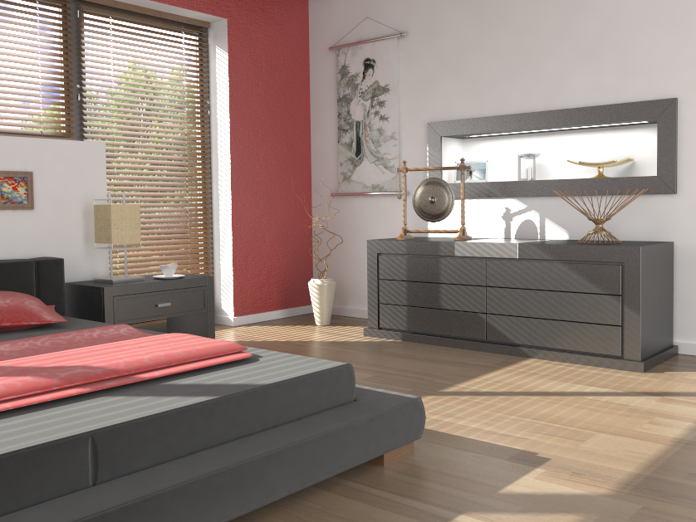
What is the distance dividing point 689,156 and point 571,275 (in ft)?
3.03

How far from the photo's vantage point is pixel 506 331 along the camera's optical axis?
4003mm

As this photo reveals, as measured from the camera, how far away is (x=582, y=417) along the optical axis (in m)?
2.81

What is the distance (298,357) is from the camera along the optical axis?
2.49 m

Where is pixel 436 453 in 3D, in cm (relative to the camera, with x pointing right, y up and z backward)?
(29, -63, -243)

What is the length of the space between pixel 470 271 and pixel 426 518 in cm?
233

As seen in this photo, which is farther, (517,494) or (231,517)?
(517,494)

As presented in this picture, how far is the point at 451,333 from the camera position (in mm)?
4239

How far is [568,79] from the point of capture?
425cm

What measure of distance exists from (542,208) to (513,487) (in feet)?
8.47

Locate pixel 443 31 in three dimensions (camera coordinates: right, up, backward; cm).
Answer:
(63, 151, -479)

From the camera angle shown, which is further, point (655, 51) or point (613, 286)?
point (655, 51)

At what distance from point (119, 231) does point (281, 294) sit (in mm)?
1712

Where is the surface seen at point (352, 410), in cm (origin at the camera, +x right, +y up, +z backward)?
(1, -46, -228)

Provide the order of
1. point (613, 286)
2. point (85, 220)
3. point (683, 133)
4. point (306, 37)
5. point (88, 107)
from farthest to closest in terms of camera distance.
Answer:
point (306, 37)
point (88, 107)
point (85, 220)
point (683, 133)
point (613, 286)

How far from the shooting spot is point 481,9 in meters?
4.60

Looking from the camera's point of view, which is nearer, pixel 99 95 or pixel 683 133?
pixel 683 133

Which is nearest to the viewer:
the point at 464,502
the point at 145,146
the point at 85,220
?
the point at 464,502

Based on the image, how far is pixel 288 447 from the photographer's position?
197 centimetres

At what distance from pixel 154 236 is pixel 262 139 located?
1058 mm

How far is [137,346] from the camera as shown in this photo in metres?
2.47

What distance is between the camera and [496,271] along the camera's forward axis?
13.2 ft

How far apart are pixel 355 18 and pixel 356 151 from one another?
957mm
